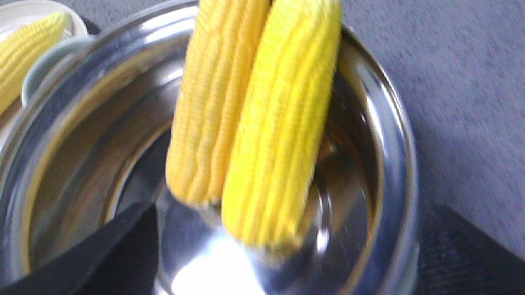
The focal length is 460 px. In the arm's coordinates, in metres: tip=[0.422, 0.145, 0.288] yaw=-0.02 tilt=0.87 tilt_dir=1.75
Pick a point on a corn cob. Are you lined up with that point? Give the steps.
Corn cob: at (234, 5)
Going straight down, the gripper lands at: (335, 288)
Error right in the image ~ -0.048 m
Error up in the image ~ 0.145 m
Image right, in the arm's axes = (cos(yaw), sin(yaw)) = (cos(-0.02), sin(-0.02)) = (1.000, -0.020)
Image up, in the arm's axes = (-sin(yaw), cos(yaw)) = (0.020, 1.000)
Move = error right * image right + error up * image up = -0.048 * (1.000, -0.020) + 0.145 * (0.020, 1.000) = (-0.045, 0.146) m
Goal = tip + move = (0.422, 0.145) + (-0.045, 0.146) = (0.377, 0.291) m
Length of the move = sqrt((-0.045)**2 + 0.146**2) = 0.153 m
Lined up (within 0.02 m)? 0.153 >= 0.02, so no
